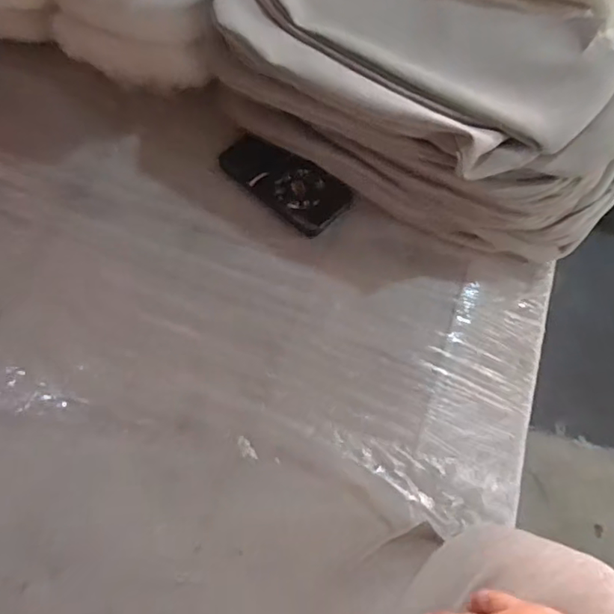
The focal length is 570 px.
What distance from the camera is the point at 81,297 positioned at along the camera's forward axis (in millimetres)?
626

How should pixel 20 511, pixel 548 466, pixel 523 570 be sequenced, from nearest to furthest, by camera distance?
pixel 523 570
pixel 20 511
pixel 548 466

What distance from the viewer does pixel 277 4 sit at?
635mm

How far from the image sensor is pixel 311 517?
549 mm

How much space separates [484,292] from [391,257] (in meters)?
0.114

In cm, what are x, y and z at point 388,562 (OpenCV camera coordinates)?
(7.2, 22.6, 52.0)

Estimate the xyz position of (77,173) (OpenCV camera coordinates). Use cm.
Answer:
(-28.3, -16.5, 70.1)

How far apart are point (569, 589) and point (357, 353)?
0.287 meters

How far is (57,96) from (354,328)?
517 millimetres

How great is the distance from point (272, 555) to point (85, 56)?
644 mm

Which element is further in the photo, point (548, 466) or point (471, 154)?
point (548, 466)

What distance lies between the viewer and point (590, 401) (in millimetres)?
1373

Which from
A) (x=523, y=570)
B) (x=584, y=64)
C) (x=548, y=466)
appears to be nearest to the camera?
(x=523, y=570)

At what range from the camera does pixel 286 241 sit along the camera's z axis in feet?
2.173

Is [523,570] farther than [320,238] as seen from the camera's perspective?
No

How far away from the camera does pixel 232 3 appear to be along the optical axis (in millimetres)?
625

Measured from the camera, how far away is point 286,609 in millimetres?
516

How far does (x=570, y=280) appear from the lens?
144.8 centimetres

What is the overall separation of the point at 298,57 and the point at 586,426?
1.134 meters

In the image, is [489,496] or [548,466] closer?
[489,496]

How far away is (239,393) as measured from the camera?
0.597 metres

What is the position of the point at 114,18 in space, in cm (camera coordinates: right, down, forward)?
(-22.2, -33.4, 64.9)

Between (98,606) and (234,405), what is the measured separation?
0.688 ft
